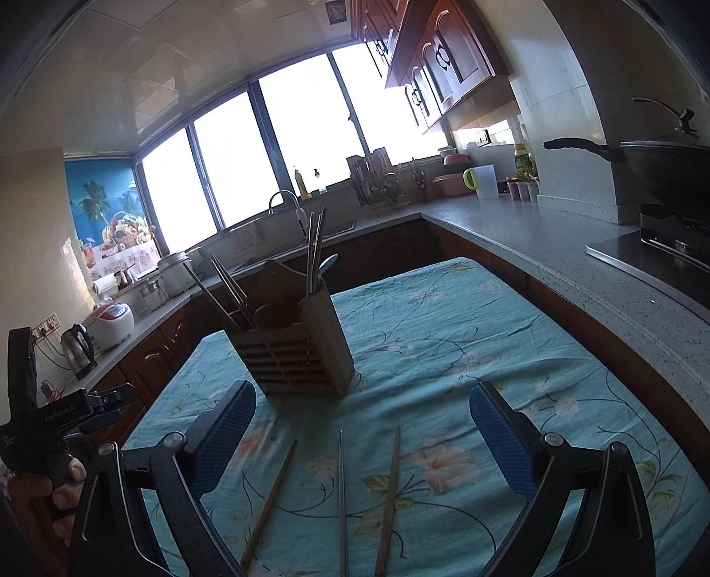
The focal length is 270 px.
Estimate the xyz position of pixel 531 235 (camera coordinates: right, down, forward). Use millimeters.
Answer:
(375, -152, 501)

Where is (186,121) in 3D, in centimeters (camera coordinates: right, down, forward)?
(-149.5, -157.0, 158.9)

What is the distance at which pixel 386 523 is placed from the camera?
0.555ft

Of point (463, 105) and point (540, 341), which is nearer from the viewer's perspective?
point (540, 341)

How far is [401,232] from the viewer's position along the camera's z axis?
130.5 centimetres

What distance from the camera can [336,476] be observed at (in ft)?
0.751

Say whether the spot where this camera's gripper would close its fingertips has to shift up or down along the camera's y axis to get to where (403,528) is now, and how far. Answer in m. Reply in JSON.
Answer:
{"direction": "down", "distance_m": 0.140}

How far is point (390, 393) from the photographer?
12.51 inches

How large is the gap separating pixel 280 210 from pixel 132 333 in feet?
4.123

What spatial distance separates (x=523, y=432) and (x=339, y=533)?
0.641ft

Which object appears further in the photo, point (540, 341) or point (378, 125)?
point (378, 125)

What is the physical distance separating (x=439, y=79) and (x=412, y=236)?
823 millimetres

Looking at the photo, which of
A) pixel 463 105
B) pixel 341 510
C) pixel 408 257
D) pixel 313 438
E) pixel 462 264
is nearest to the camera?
pixel 341 510

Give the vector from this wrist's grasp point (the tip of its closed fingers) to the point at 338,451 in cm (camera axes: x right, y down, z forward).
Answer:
(-2.4, 11.8, 13.0)

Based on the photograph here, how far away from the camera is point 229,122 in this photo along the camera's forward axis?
167.2 cm

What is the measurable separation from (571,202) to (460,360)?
2.034 ft

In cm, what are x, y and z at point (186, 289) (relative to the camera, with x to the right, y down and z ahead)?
(-126.9, -11.3, 170.1)

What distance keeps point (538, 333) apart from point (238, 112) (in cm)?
241.2

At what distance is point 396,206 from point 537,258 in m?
1.351

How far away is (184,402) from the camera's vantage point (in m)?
0.432

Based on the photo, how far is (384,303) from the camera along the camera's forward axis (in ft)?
1.821

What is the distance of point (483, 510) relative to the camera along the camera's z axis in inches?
5.87

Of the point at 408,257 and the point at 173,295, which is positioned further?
the point at 173,295

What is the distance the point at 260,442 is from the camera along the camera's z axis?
0.979 feet

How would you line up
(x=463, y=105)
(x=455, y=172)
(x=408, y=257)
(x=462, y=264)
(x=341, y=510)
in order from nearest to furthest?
(x=341, y=510) → (x=462, y=264) → (x=463, y=105) → (x=408, y=257) → (x=455, y=172)

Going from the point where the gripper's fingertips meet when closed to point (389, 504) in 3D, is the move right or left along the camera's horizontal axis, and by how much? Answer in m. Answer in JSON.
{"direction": "right", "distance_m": 0.023}

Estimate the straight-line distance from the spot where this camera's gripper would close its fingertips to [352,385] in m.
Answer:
0.239
